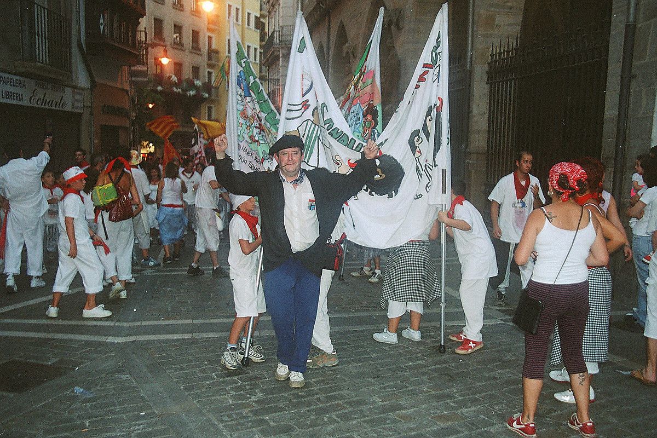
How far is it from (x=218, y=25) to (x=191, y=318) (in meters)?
52.1

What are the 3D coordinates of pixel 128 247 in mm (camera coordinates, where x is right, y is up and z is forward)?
(-2793, -401, 8094)

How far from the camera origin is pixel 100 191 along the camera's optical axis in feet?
24.3

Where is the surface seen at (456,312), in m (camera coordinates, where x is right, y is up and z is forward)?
(1.57, -1.15, 7.10)

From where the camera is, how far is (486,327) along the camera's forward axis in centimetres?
646

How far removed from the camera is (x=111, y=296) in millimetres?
7609

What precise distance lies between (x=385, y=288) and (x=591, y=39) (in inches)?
206

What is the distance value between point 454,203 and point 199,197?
16.3ft

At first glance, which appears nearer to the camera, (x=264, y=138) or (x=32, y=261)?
(x=264, y=138)

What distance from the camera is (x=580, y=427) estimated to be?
390 centimetres

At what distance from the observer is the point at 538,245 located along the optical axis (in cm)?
382

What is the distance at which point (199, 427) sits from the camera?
3965 mm

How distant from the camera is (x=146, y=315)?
22.5 feet

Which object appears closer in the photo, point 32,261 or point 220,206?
point 32,261

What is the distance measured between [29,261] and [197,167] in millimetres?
5646

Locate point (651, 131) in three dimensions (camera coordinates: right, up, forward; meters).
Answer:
(3.98, 1.08, 7.13)

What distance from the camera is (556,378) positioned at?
4855mm

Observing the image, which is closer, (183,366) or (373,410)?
(373,410)

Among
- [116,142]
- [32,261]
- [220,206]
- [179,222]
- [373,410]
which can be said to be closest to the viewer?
[373,410]

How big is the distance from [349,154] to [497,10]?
26.2 feet

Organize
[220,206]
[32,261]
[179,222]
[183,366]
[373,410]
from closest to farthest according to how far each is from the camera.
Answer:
1. [373,410]
2. [183,366]
3. [32,261]
4. [179,222]
5. [220,206]

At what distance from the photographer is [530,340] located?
3852 mm

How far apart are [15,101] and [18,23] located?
2.01 meters
